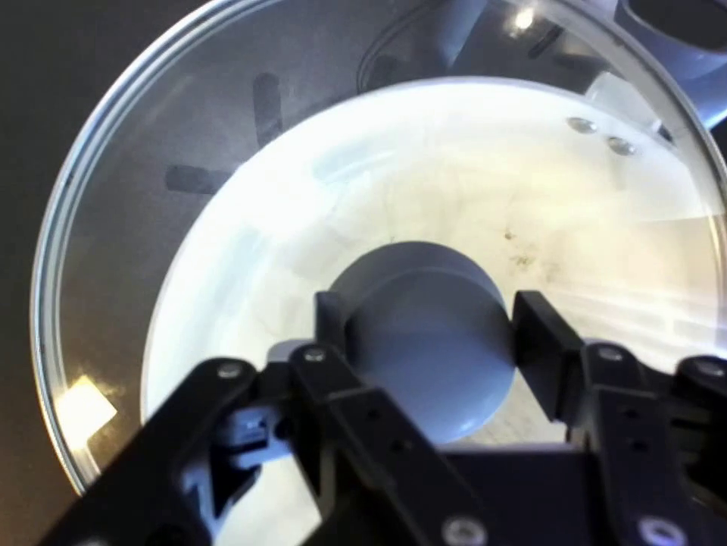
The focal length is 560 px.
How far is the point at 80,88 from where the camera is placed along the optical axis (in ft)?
0.996

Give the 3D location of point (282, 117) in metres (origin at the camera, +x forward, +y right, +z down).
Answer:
(0.211, -0.031, -0.059)

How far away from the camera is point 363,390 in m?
0.104

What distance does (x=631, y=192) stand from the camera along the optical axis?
218mm

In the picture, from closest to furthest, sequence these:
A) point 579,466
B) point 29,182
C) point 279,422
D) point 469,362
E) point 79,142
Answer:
point 579,466, point 279,422, point 469,362, point 79,142, point 29,182

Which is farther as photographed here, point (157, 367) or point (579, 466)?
point (157, 367)

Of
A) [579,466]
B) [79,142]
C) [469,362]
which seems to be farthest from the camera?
[79,142]

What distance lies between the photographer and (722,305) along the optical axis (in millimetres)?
222

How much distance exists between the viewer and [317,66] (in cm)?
20.9

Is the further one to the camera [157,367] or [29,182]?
[29,182]

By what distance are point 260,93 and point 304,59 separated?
0.82 inches

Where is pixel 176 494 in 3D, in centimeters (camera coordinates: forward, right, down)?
(8.2, -2.8, 3.3)

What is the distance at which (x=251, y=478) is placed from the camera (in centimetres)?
11.8

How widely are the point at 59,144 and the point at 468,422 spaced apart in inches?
10.72

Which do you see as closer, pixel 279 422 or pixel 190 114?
pixel 279 422

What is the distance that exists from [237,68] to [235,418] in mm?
143

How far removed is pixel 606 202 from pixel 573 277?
0.100 feet

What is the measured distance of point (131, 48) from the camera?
0.303m

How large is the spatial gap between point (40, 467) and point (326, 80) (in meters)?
0.264

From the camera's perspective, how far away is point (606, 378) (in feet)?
0.390

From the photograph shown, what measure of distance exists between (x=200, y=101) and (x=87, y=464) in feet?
0.453

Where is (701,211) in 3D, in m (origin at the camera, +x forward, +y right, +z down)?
(0.219, 0.127, -0.023)

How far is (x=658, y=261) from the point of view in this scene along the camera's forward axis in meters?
0.222
